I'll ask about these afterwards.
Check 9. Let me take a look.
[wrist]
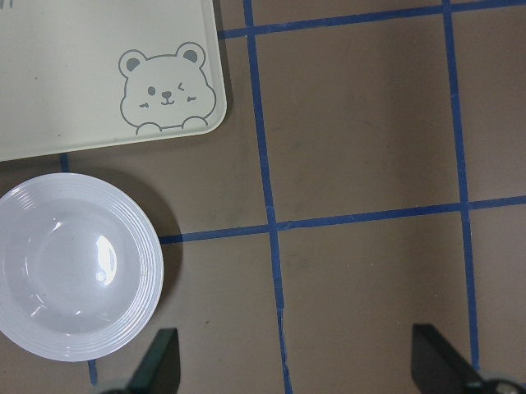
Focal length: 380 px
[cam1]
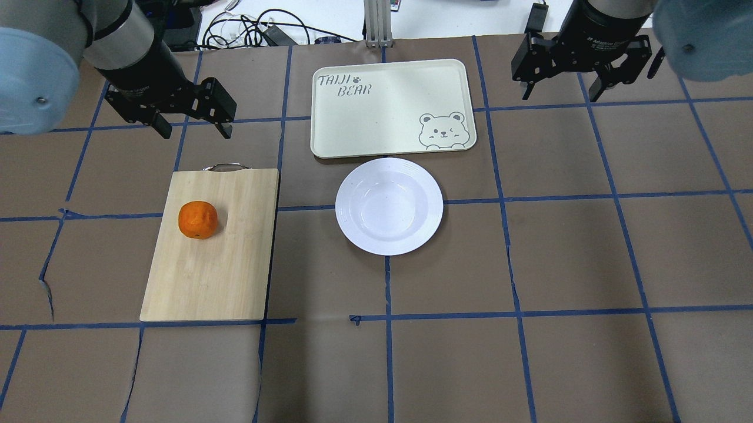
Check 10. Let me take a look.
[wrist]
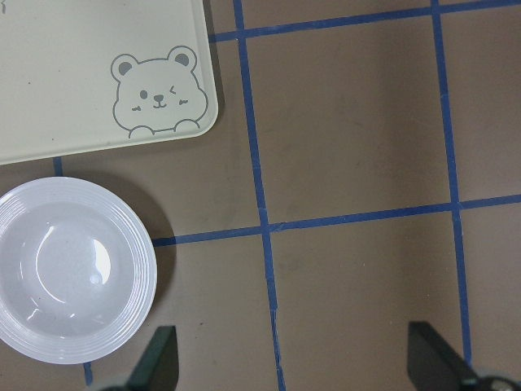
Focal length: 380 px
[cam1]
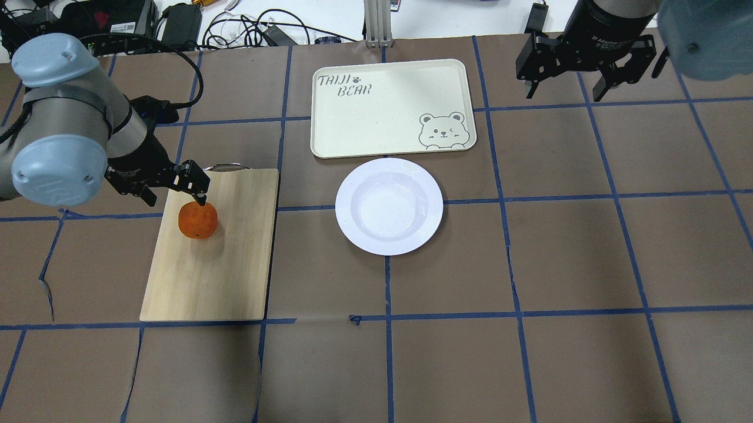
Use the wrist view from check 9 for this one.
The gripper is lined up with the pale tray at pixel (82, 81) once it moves 23.3 cm left and 16.3 cm up.
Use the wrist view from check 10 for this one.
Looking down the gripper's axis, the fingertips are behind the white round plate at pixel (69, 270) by 30.6 cm.
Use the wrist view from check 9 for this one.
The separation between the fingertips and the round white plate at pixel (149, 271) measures 32.8 cm.
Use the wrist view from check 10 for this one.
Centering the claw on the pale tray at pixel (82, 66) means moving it 23.1 cm left and 18.0 cm up.
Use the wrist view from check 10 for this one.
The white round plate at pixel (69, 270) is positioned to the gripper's left.
